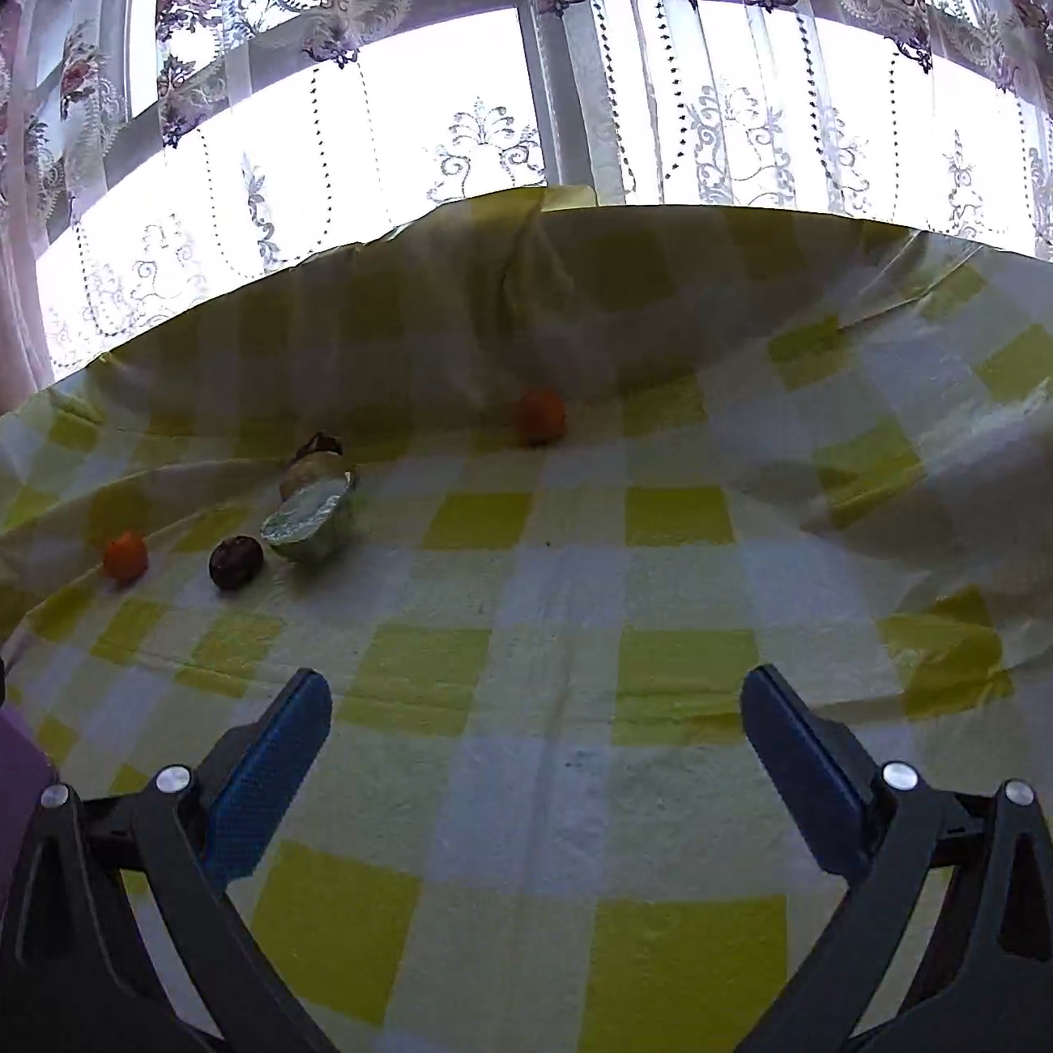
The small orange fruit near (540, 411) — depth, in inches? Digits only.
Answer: 13.4
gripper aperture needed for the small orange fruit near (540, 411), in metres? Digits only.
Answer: 0.036
